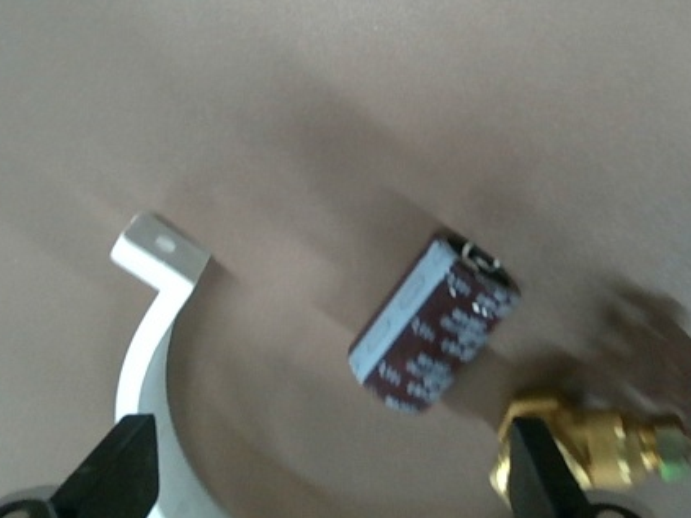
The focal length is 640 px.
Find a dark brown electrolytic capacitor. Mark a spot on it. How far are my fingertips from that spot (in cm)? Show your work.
Where the fingertips would meet: pixel (333, 453), depth: about 16.4 cm
Dark brown electrolytic capacitor: pixel (456, 293), depth: about 16.9 cm
Forward = object depth - fingertip depth = 16.9 - 16.4 = 0.5 cm
Right of the fingertips: about 3.3 cm
Down from the fingertips: about -4.1 cm
Distance = sqrt(forward^2 + right^2 + down^2) = sqrt(0.5^2 + 3.3^2 + (-4.1)^2) = 5.3 cm
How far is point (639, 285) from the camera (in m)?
0.19
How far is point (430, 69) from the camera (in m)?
0.18
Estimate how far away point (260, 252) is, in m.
0.20
